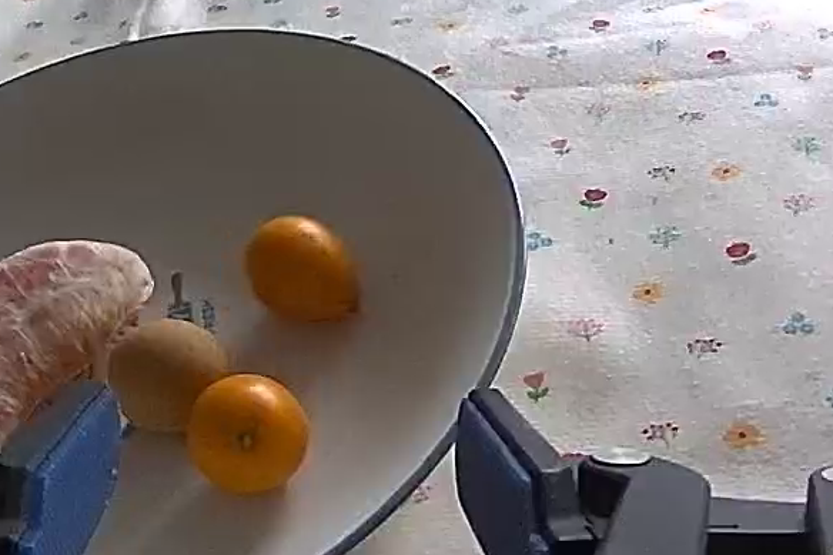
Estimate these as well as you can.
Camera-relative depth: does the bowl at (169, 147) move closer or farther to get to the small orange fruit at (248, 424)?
closer
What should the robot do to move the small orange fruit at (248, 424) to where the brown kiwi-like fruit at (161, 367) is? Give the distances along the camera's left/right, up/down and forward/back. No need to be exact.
left 20 mm; up 8 mm; forward 21 mm
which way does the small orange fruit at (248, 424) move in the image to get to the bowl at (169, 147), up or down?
up
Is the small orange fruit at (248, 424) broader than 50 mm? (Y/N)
N
